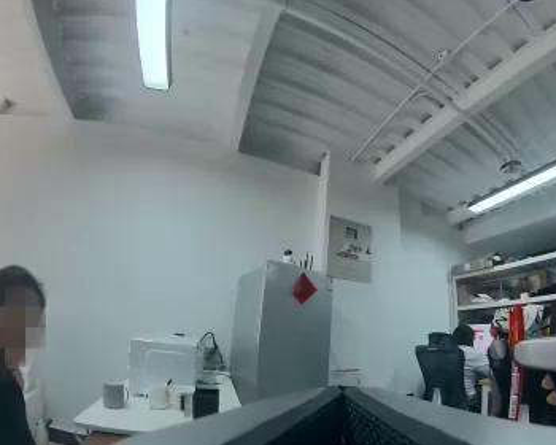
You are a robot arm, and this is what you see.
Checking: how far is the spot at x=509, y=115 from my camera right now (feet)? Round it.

5 feet or so.

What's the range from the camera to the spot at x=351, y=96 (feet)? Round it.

The spot at x=351, y=96 sits about 7 feet away.

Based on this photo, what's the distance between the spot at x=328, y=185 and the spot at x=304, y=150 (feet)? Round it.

Straight line: 2 feet.

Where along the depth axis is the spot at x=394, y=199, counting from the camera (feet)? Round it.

Its depth is about 9 feet.

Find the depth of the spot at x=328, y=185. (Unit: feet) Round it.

Looks like 8 feet.

